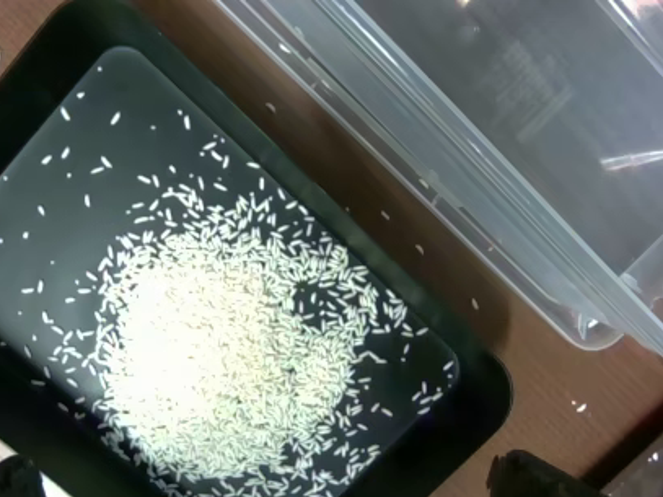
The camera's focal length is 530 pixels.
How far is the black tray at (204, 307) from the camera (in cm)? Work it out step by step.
Physical size ≈ 20.0 cm
Endpoints: (60, 484), (309, 180)
Size in pixels = √((309 − 60)² + (484 − 180)²) = 393 px
Distance from the camera = focal length × physical size / size in pixels = 530 × 20.0 / 393 = 27.0 cm
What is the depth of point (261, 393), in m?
0.285
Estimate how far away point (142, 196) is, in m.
0.265
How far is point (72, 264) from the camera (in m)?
0.271
